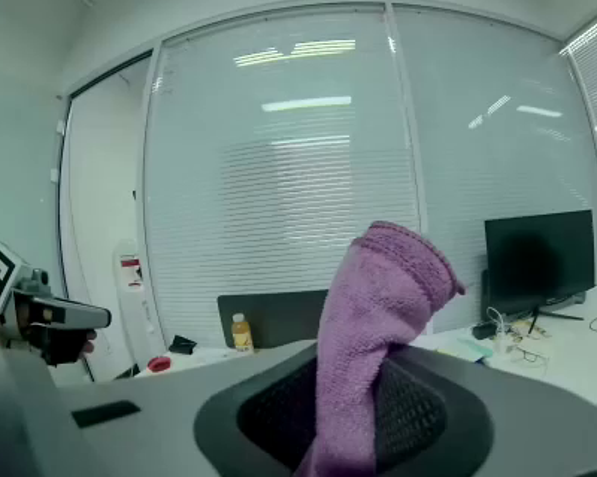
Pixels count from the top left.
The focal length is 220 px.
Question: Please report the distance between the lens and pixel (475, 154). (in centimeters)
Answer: 73.4 cm.

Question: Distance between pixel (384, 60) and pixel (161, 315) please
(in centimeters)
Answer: 155.1 cm.

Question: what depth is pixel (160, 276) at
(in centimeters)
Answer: 100.8 cm.

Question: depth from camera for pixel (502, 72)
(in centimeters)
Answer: 67.7 cm.

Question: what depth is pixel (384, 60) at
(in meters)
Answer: 0.799 m.

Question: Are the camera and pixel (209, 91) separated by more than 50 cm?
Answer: Yes.

